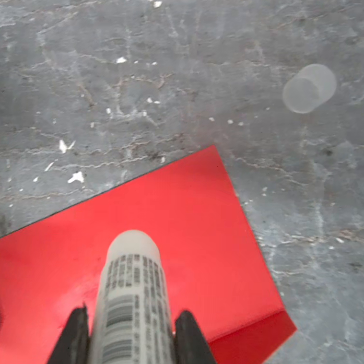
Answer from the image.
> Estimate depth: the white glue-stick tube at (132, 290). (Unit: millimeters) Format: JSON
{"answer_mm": 102}
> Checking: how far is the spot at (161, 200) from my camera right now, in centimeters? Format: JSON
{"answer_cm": 23.1}
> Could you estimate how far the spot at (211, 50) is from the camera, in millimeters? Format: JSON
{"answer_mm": 242}
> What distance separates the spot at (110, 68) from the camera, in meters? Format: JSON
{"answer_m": 0.235}
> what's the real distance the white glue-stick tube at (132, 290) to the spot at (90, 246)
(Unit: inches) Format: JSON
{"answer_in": 5.3}
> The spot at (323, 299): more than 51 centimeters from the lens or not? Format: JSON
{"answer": false}
